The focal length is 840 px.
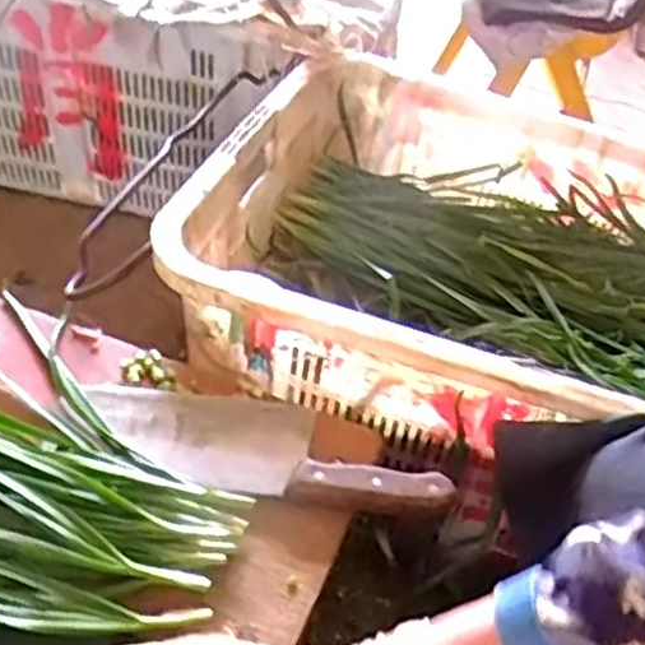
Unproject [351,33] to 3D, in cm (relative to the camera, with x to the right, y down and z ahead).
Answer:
(3.8, -35.7, 107.0)

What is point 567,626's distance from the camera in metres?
0.339

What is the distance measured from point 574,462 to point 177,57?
85.0 centimetres

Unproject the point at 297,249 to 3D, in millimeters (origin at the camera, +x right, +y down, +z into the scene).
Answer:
(-27, -83, 982)

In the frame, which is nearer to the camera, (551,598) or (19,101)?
(551,598)

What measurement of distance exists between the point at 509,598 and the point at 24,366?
1.539 feet

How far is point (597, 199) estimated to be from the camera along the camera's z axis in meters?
1.053

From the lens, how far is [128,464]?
612 mm

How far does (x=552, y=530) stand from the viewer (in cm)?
66.3

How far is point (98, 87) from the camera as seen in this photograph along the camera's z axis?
1260 millimetres

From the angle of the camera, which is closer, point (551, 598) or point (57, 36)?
point (551, 598)

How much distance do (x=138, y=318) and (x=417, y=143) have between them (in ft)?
1.572

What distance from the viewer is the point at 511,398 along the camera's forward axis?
67.5 centimetres

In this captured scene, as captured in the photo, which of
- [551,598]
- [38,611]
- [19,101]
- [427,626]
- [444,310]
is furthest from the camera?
[19,101]

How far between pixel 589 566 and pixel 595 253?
2.326 feet

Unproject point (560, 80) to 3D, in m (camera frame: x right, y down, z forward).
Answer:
(0.474, -0.480, 1.664)

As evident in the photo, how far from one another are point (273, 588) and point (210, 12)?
0.796m

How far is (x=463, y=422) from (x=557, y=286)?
30.0 centimetres

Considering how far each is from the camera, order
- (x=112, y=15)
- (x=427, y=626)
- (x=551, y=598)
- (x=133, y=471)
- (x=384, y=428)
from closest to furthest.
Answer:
(x=551, y=598) < (x=427, y=626) < (x=133, y=471) < (x=384, y=428) < (x=112, y=15)

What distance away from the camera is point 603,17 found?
1.590 metres

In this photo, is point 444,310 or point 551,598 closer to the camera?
point 551,598

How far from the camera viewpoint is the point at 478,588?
2.777 feet

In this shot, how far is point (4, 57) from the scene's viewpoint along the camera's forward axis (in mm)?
1268
